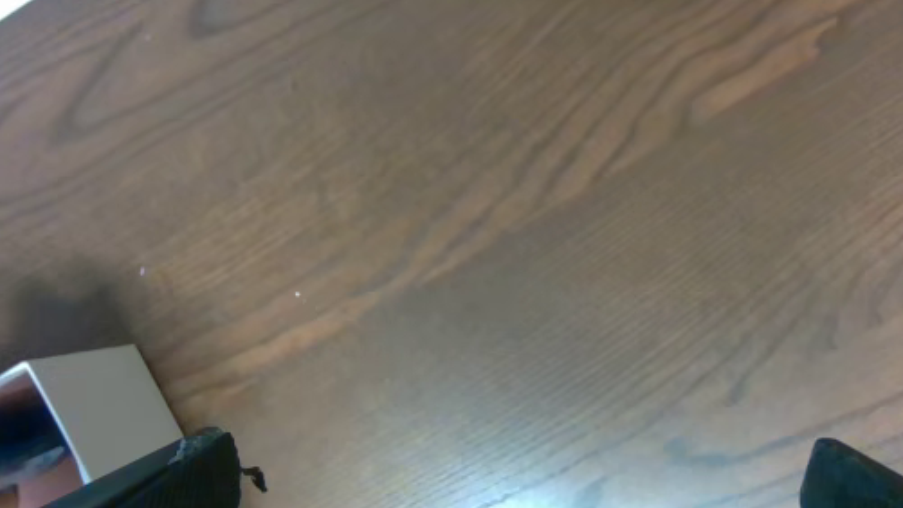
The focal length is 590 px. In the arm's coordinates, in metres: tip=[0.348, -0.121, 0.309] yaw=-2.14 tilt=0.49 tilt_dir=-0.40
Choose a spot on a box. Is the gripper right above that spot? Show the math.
Box: pixel (89, 381)
Going straight down, the gripper lands at: (556, 342)
Gap right in the picture: about -0.306 m
Gap up in the picture: about -0.026 m
Picture right, in the arm's axes = (cos(yaw), sin(yaw)) = (cos(-2.14), sin(-2.14)) = (-0.539, -0.842)
Picture up, in the arm's axes = (-sin(yaw), cos(yaw)) = (0.842, -0.539)
Move = gap right * picture right + gap up * picture up = -0.306 * (-0.539, -0.842) + (-0.026) * (0.842, -0.539) = (0.143, 0.272) m
New position = tip + move = (0.348, -0.121) + (0.143, 0.272) = (0.491, 0.151) m
Length of the move = sqrt(0.143^2 + 0.272^2) = 0.307 m
Lined up (within 0.02 m)? 0.307 >= 0.02, so no
